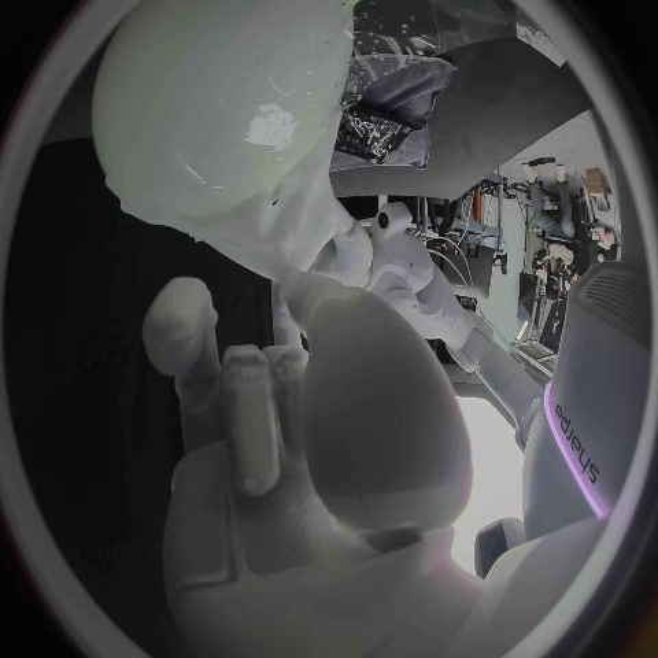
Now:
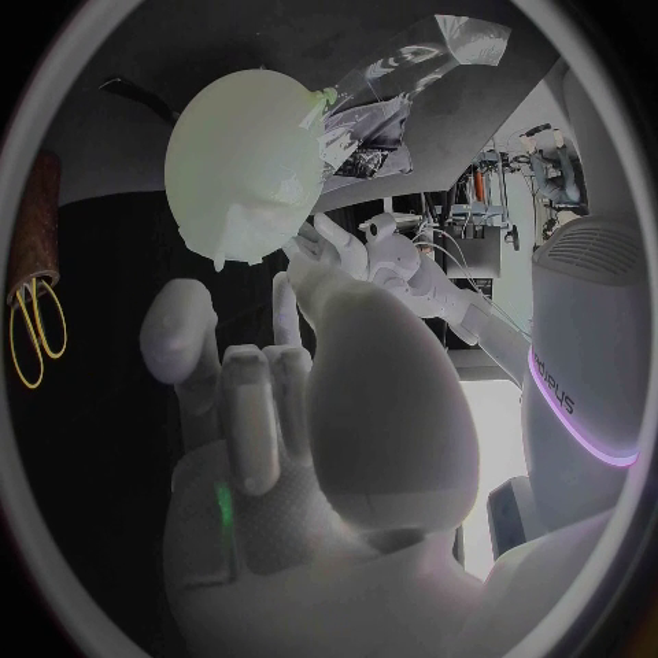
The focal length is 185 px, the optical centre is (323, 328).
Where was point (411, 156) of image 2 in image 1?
[430, 148]
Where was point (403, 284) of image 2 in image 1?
[412, 297]
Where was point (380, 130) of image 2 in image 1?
[405, 98]
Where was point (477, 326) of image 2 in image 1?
[478, 353]
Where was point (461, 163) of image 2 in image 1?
[479, 172]
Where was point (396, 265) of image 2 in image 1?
[407, 271]
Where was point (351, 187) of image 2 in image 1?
[352, 172]
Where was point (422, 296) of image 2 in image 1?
[430, 315]
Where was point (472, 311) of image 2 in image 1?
[474, 336]
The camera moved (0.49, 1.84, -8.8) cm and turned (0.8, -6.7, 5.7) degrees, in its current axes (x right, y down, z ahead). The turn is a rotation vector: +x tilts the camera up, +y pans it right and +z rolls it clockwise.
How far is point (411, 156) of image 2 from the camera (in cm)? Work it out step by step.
In image 1: (430, 148)
Lens distortion: too large to triangulate
Estimated depth ~ 32.6 cm
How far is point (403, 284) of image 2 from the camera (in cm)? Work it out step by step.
In image 1: (412, 297)
Lens distortion: too large to triangulate
Estimated depth ~ 32.4 cm
